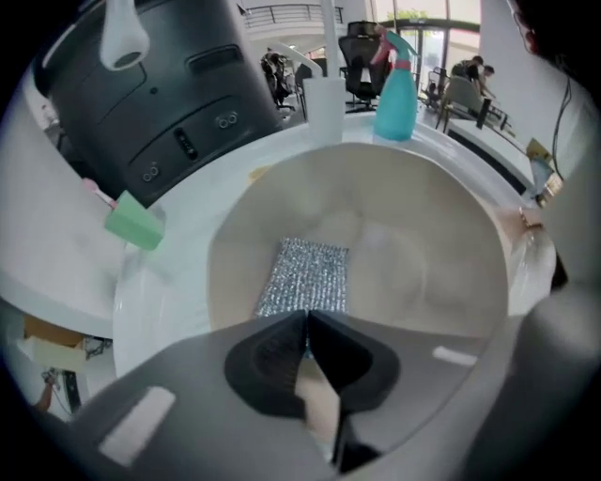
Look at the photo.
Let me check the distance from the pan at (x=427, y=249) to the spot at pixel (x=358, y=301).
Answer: About 13.3cm.
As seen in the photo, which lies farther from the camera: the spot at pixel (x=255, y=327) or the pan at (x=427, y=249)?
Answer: The pan at (x=427, y=249).
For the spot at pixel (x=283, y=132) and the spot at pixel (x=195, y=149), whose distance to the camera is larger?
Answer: The spot at pixel (x=195, y=149).
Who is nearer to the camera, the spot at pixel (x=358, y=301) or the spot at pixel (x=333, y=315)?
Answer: The spot at pixel (x=333, y=315).
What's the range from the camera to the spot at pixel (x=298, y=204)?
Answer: About 19.8cm.
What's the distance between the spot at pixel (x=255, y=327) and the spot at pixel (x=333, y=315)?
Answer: About 5.4cm.
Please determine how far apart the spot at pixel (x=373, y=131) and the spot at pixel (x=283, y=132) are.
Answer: About 18.4cm.
